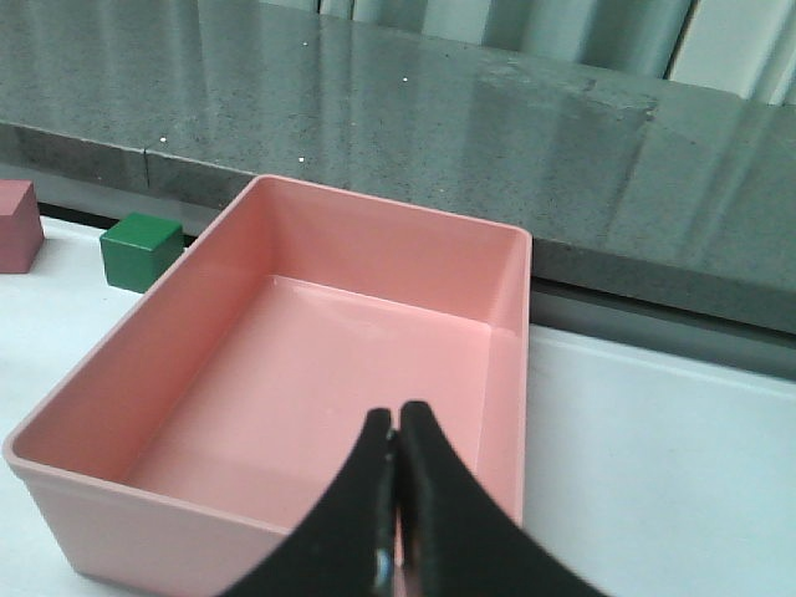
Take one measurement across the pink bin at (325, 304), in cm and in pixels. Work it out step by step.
Real span ≈ 25.1 cm
Edges: (63, 381), (523, 395)
Apparent span = √((523 − 63)² + (395 − 381)²) = 460 px
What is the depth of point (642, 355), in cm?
57.0
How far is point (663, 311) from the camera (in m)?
0.556
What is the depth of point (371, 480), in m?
0.085
